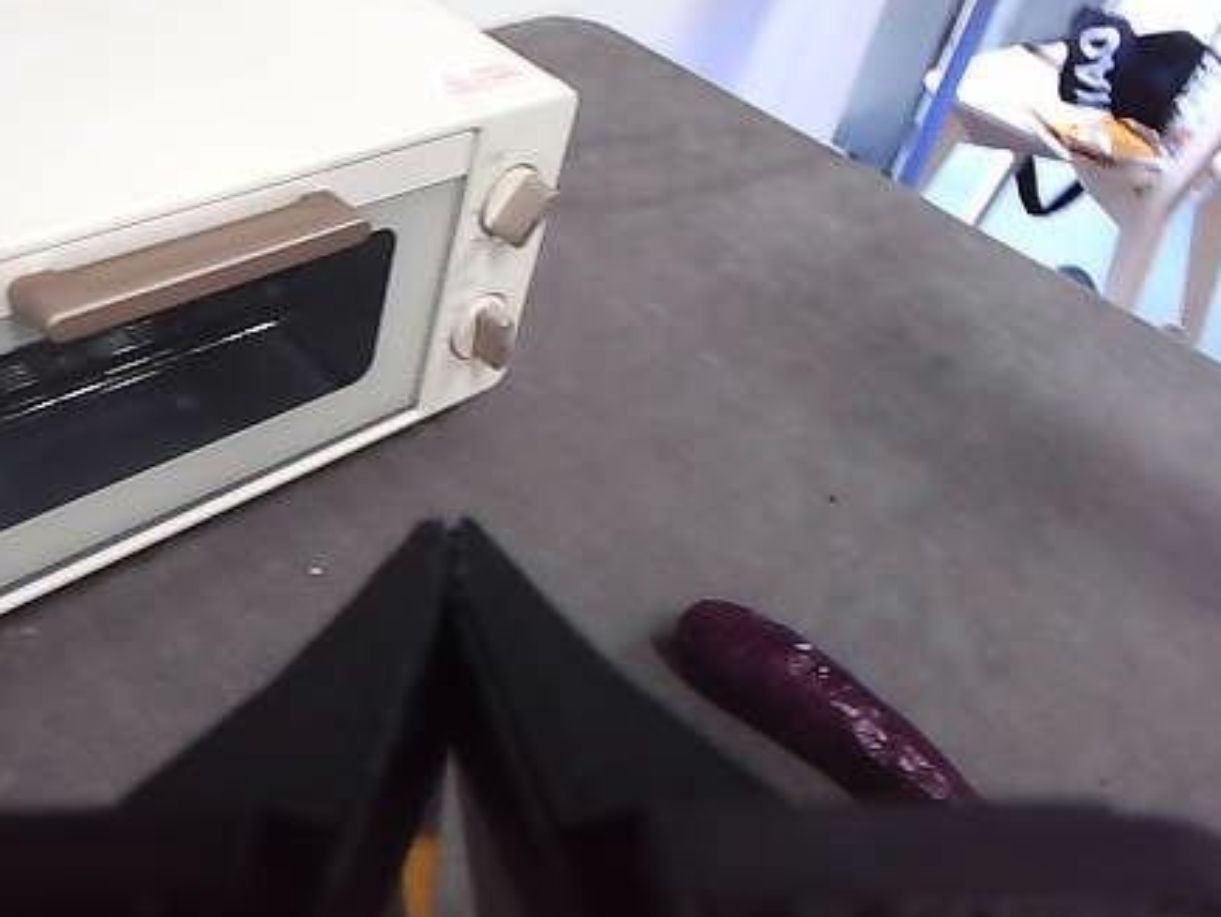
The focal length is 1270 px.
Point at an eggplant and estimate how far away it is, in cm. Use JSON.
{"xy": [741, 656], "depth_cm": 55.5}
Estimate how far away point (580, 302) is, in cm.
81.3
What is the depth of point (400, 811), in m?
0.095
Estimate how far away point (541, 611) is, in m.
0.107
